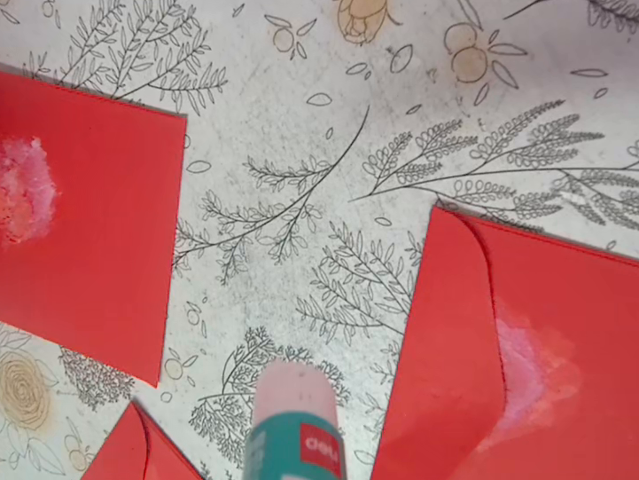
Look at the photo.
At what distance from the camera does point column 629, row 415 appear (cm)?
18.5 centimeters
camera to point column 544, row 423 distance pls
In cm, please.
19.5 centimeters
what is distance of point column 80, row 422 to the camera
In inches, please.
11.0 inches
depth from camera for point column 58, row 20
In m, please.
0.240 meters
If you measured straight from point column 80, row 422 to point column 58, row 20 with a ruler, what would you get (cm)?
17.0 centimeters
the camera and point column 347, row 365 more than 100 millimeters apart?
Yes
